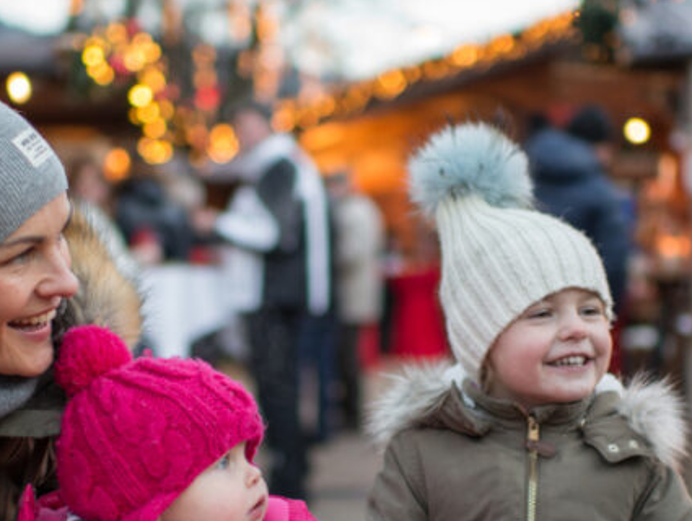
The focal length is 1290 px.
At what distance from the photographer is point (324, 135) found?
2130cm

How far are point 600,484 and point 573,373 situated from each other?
8.6 inches

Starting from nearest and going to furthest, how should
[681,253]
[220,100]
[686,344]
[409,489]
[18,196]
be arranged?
[18,196]
[409,489]
[686,344]
[681,253]
[220,100]

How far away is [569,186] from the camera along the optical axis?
25.0 ft

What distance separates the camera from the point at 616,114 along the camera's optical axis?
46.0 ft

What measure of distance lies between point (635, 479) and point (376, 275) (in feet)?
32.4

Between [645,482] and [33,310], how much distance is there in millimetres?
1151

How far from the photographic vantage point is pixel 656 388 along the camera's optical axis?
8.15 ft

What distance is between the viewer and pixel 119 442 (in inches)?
75.0

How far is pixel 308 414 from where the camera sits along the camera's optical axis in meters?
12.9

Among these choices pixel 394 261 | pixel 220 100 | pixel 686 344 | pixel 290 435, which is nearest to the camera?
pixel 290 435

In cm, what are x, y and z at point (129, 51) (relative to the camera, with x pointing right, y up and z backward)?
(-187, 180, -1129)

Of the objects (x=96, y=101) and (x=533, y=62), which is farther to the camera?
(x=533, y=62)

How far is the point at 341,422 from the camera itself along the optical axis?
12.0 m

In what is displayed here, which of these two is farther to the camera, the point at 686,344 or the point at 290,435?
the point at 686,344

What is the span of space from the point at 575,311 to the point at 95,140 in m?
12.2

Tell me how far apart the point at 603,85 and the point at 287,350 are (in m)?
7.21

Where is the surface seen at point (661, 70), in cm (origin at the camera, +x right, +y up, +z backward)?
(242, 145, -1006)

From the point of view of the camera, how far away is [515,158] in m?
2.73

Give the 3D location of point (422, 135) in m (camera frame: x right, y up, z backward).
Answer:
(0.17, 0.27, -2.84)

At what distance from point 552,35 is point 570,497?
990 cm

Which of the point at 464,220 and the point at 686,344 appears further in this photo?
the point at 686,344

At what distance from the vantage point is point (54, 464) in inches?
91.0
